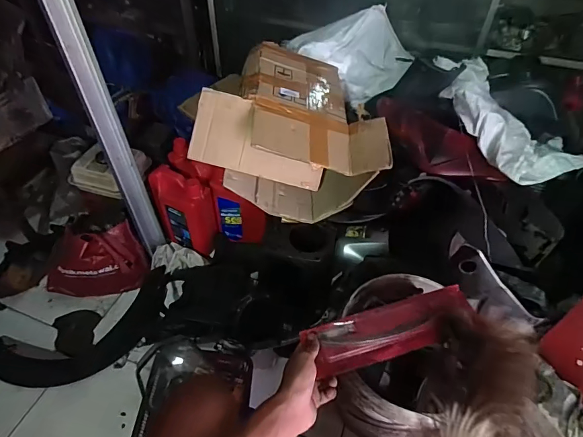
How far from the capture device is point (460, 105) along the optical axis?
1042 mm

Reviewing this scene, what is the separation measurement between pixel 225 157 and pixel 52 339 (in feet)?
2.890

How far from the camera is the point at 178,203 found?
1266mm

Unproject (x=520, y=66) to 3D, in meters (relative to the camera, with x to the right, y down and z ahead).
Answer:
(0.720, -0.477, 1.230)

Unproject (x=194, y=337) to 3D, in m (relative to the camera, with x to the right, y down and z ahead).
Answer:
(-0.293, 0.357, 1.152)

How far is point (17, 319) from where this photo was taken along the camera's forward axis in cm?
125.0

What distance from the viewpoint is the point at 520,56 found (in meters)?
1.268

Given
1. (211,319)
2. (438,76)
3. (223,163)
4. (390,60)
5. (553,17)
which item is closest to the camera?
(223,163)

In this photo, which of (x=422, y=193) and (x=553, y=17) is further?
(x=553, y=17)

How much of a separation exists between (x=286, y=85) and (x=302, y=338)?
66.5 centimetres

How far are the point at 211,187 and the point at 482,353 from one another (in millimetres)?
984

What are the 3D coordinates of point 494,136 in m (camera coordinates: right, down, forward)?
(0.516, -0.209, 0.997)

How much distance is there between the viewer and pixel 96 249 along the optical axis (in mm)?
1185

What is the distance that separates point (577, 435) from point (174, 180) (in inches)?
47.03

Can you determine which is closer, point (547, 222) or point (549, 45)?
point (547, 222)

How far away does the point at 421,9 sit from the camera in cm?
136.2

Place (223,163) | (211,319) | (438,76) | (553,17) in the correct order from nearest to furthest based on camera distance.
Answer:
1. (223,163)
2. (438,76)
3. (211,319)
4. (553,17)

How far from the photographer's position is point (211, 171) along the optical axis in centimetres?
128.0

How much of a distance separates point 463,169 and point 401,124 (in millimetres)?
206

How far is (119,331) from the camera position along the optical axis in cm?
118.5

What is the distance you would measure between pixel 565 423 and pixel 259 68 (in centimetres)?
108.2

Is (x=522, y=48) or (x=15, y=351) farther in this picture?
(x=522, y=48)

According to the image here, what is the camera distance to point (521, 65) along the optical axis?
123.5cm
